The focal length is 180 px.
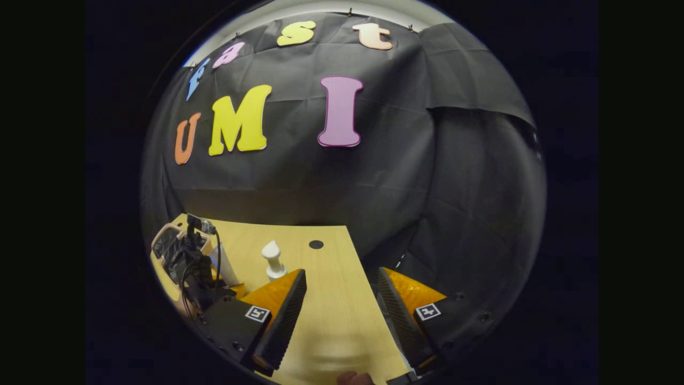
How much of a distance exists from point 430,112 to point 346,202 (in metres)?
0.66

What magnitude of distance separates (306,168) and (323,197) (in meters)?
0.16

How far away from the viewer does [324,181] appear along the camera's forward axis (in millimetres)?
733

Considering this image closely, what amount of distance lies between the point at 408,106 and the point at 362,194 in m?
0.53

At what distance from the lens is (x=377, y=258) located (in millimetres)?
979

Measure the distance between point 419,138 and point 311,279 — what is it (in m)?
0.81

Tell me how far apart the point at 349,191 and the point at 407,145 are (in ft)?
1.19

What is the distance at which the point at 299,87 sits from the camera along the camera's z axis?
0.54 metres

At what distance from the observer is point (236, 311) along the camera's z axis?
0.07 meters

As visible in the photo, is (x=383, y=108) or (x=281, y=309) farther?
(x=383, y=108)

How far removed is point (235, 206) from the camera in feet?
2.39

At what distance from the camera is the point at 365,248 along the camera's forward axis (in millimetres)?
919

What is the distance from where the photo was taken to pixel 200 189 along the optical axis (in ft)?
2.17

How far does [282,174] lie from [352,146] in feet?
1.05

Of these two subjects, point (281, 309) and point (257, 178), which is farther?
point (257, 178)

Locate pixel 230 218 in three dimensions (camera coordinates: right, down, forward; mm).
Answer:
(-560, 59, 755)

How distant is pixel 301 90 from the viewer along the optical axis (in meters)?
0.55

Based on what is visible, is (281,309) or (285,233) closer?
(281,309)

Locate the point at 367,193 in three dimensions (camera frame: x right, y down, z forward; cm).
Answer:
(11.7, -7.8, 78.2)

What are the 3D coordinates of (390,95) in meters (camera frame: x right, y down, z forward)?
(0.217, -0.565, 0.610)

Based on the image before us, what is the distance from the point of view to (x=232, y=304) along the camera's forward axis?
0.235 feet
